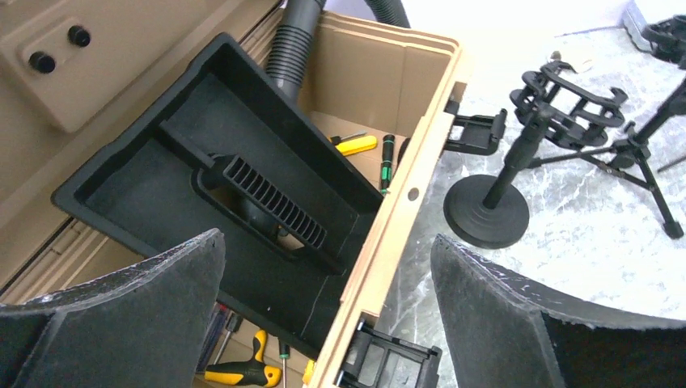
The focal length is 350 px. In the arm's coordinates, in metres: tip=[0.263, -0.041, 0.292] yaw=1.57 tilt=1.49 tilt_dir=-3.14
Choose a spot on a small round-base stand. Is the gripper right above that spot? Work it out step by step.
Small round-base stand: at (484, 204)
Where the gripper would land: (338, 312)
Error right in the picture ≈ 0.182 m
Error up in the picture ≈ 0.180 m
Picture right, in the arm's axes = (cos(yaw), sin(yaw)) = (cos(1.57), sin(1.57)) = (0.001, 1.000)
Picture up, in the arm's axes = (-sin(yaw), cos(yaw)) = (-1.000, 0.001)
Move = error right × picture right + error up × picture up = 0.182 × (0.001, 1.000) + 0.180 × (-1.000, 0.001) = (-0.180, 0.182) m
New position = tip + move = (0.263, -0.041) + (-0.180, 0.182) = (0.083, 0.141) m
Length of the move = √((-0.180)² + 0.182²) = 0.256 m
Lined up (within 0.02 m)? 0.256 ≥ 0.02, so no
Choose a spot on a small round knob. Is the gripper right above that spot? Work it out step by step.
Small round knob: at (41, 62)
Where the gripper would land: (338, 312)
Error right in the picture ≈ -0.171 m
Error up in the picture ≈ 0.108 m
Picture right, in the arm's axes = (cos(yaw), sin(yaw)) = (cos(1.57), sin(1.57)) = (0.001, 1.000)
Picture up, in the arm's axes = (-sin(yaw), cos(yaw)) = (-1.000, 0.001)
Move = error right × picture right + error up × picture up = -0.171 × (0.001, 1.000) + 0.108 × (-1.000, 0.001) = (-0.108, -0.171) m
New position = tip + move = (0.263, -0.041) + (-0.108, -0.171) = (0.155, -0.212) m
Length of the move = √((-0.108)² + (-0.171)²) = 0.202 m
Lined up (within 0.02 m)? 0.202 ≥ 0.02, so no
